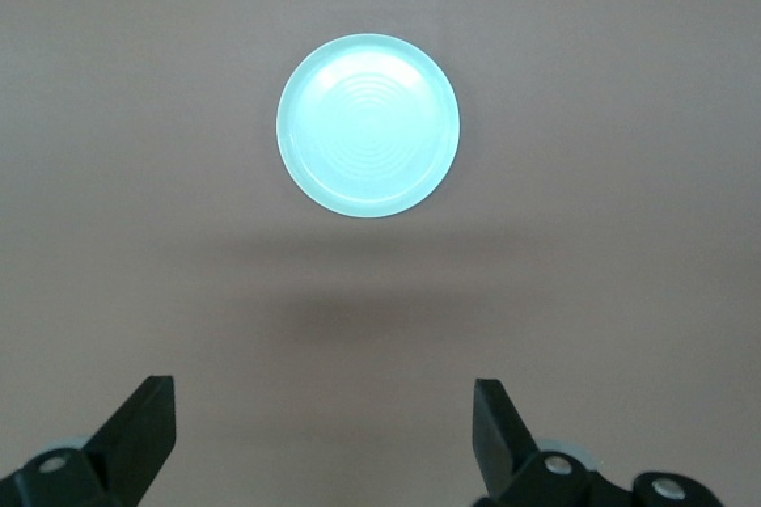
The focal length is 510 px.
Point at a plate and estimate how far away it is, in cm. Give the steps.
Location: (370, 126)
Edges: (277, 125), (459, 125)
Size in the image = 459 − 277 = 182 px
Real size ≈ 18.5 cm
Distance from the camera = focal length × real size / size in the image = 510 × 18.5 / 182 = 51.8 cm
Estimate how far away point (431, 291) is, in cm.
54.8
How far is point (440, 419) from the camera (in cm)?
56.5
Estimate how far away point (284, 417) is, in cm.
57.0
